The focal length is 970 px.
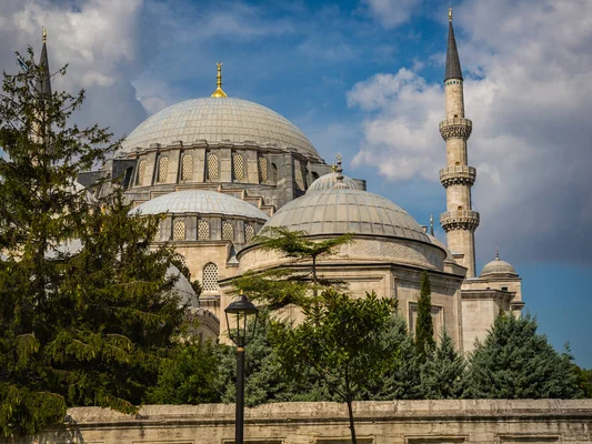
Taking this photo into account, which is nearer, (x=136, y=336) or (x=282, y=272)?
(x=136, y=336)

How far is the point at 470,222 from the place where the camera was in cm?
4458

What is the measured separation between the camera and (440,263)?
27.2m

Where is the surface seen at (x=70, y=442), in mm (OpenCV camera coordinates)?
(-3266, 3194, 14044)

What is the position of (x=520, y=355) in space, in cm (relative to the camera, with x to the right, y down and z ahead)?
(448, 267, 1922)

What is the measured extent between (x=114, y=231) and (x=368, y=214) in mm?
10005

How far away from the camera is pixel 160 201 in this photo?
4227 cm

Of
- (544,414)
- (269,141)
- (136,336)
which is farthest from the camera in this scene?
(269,141)

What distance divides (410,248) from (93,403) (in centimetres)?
1189

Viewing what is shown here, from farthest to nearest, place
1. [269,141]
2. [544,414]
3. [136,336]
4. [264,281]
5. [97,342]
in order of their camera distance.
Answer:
[269,141] > [264,281] > [136,336] > [97,342] > [544,414]

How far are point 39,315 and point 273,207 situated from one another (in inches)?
1173

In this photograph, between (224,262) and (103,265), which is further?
(224,262)

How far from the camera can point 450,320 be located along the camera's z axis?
2578 cm

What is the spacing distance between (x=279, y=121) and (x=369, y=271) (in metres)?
31.2

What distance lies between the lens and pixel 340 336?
46.4ft

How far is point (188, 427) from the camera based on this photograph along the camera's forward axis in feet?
45.6

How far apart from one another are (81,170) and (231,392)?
4.90 m

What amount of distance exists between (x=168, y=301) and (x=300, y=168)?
29620 millimetres

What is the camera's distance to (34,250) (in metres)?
16.2

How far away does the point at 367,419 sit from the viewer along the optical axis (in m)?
13.7

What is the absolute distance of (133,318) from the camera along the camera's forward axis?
56.4 ft

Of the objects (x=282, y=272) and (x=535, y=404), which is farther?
(x=282, y=272)

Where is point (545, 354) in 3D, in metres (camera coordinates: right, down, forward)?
(5.04, 2.68, 19.42)
